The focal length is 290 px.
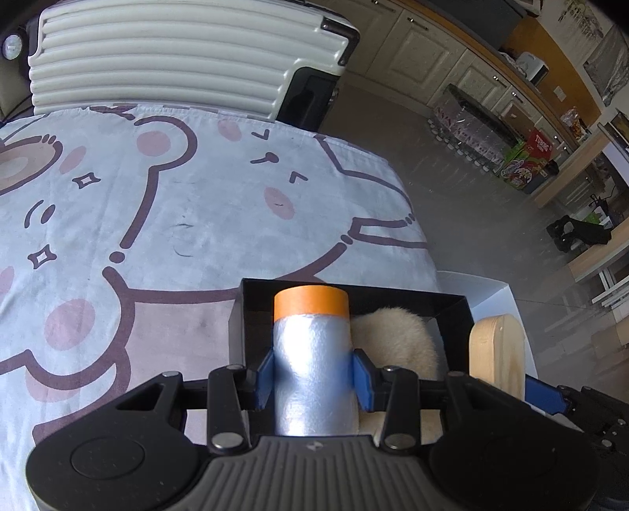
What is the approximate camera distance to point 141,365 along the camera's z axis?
18.5 centimetres

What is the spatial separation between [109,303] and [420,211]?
75.9cm

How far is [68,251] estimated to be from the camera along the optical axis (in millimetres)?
195

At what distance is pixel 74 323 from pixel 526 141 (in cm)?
170.5

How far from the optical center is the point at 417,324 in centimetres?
19.8

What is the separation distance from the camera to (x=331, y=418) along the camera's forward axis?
0.416 ft

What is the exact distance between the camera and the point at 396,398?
8.1 cm

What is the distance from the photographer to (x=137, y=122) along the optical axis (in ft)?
0.95

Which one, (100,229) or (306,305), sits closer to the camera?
(306,305)

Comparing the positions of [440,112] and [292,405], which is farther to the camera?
[440,112]

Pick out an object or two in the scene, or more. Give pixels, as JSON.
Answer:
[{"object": "black box", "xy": [252, 315]}]

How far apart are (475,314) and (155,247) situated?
25.13 inches

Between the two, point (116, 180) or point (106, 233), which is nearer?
point (106, 233)

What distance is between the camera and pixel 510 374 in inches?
6.33

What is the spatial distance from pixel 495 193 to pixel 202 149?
1306mm

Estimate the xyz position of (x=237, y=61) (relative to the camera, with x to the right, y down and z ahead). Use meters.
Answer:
(-0.101, -0.296, 0.292)

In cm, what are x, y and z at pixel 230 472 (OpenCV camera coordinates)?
(-1.7, 3.8, 5.0)

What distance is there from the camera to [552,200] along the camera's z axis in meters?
1.66
